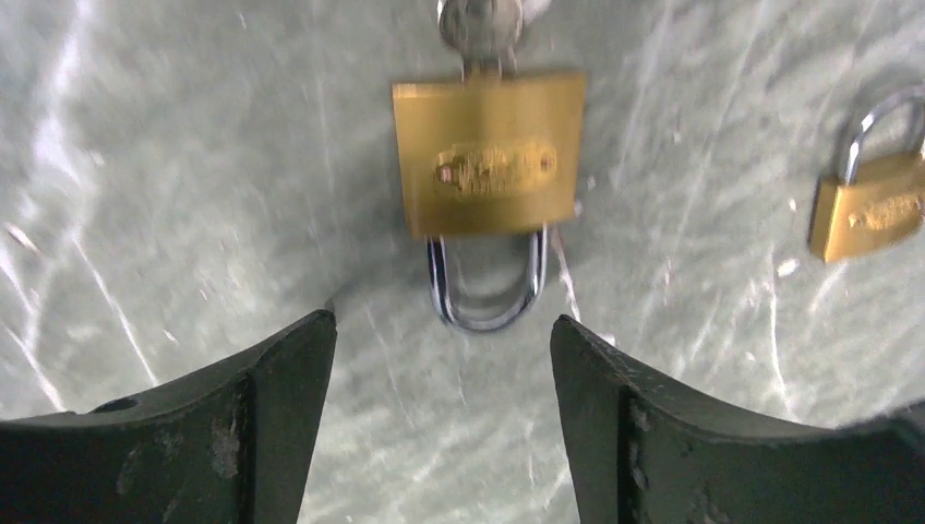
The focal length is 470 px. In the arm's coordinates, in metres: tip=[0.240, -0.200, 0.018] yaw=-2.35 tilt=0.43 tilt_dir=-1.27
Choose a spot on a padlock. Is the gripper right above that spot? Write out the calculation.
Padlock: pixel (487, 128)
Where the gripper would land: (437, 304)
Gap right in the image ≈ 0.011 m
Gap up in the image ≈ 0.061 m
Image right, in the arm's axes = (cos(yaw), sin(yaw)) = (cos(-2.35), sin(-2.35)) = (-0.703, -0.711)
Image up, in the arm's axes = (-sin(yaw), cos(yaw)) = (0.711, -0.703)
Move = gap right × image right + gap up × image up = 0.011 × (-0.703, -0.711) + 0.061 × (0.711, -0.703) = (0.036, -0.051) m
Goal = tip + move = (0.240, -0.200) + (0.036, -0.051) = (0.276, -0.251) m
Length of the move = √(0.036² + (-0.051)²) = 0.062 m
Lined up (within 0.02 m)? 0.062 ≥ 0.02, so no
